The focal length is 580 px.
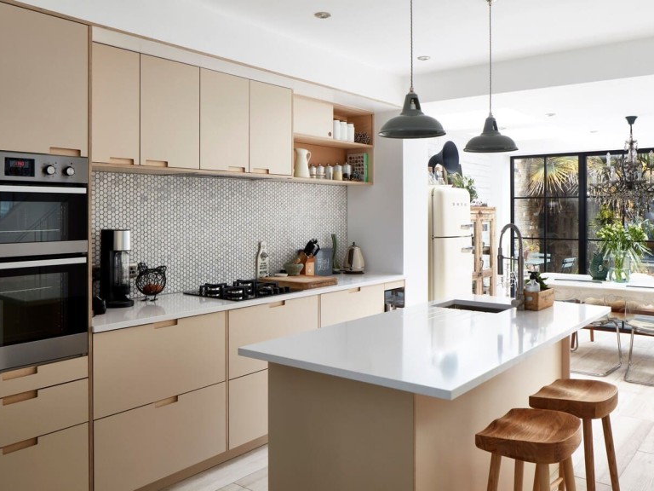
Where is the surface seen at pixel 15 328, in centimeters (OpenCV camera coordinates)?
(-130, 35, 248)

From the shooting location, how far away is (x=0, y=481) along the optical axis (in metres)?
2.43

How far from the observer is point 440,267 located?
547cm

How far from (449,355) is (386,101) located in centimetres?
305

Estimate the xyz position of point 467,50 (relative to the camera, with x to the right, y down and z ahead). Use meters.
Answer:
(1.00, -1.39, 4.14)

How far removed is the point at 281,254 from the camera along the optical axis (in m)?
4.65

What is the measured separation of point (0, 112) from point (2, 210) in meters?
0.39

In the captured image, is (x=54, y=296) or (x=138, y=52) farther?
(x=138, y=52)

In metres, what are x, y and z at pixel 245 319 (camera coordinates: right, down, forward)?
(-0.48, 0.44, 3.47)

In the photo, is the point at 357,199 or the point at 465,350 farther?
the point at 357,199

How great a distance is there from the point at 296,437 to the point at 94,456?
1.10 meters

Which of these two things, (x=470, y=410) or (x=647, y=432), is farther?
(x=647, y=432)

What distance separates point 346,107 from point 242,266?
1604 millimetres

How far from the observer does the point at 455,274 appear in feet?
18.3

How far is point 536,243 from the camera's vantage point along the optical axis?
7.83m

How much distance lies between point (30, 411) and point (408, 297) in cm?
319

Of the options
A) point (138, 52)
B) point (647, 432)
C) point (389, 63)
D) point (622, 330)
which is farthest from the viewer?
point (622, 330)

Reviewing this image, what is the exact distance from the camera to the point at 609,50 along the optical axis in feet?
13.0

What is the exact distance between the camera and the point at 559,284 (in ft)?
17.8

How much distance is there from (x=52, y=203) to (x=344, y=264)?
2.84 m

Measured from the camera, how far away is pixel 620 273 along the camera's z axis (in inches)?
213

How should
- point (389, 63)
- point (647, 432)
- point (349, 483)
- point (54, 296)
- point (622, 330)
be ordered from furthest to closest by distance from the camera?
point (622, 330)
point (389, 63)
point (647, 432)
point (54, 296)
point (349, 483)

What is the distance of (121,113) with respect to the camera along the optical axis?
309cm
